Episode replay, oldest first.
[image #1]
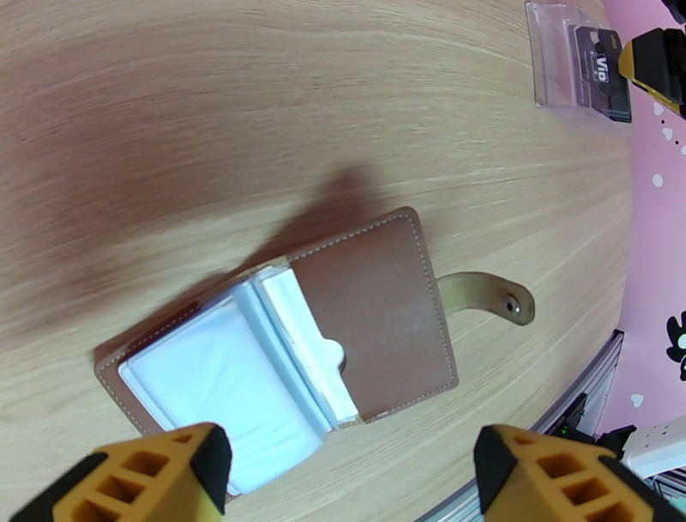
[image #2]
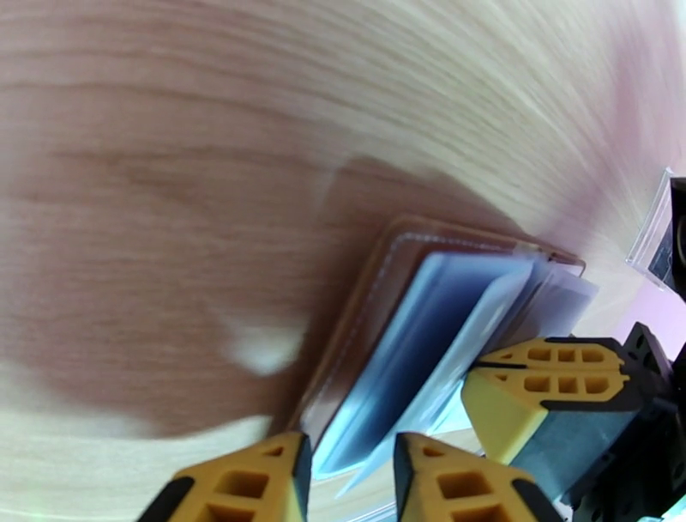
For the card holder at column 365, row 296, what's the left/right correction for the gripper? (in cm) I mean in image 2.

Right 0.2 cm.

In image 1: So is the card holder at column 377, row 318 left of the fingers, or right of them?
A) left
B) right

B)

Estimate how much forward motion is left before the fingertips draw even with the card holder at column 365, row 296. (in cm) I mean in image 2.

1.4 cm.

